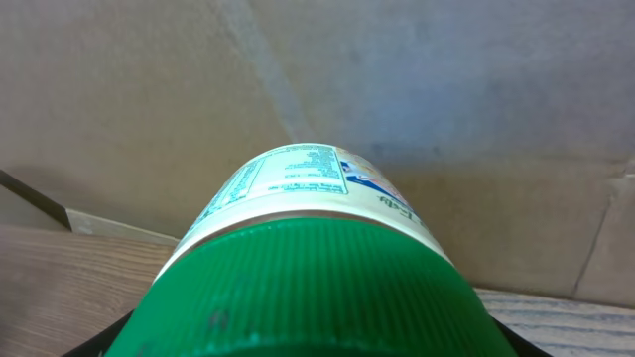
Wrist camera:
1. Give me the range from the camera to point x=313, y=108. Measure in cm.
15.8 cm
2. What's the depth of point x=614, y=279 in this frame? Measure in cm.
17.9 cm
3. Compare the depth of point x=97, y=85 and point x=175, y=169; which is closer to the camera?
point x=97, y=85
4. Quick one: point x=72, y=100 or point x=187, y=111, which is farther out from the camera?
point x=72, y=100
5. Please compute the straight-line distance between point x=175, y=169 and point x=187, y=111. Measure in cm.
8.5 cm
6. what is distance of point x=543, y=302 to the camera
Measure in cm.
20.8 cm
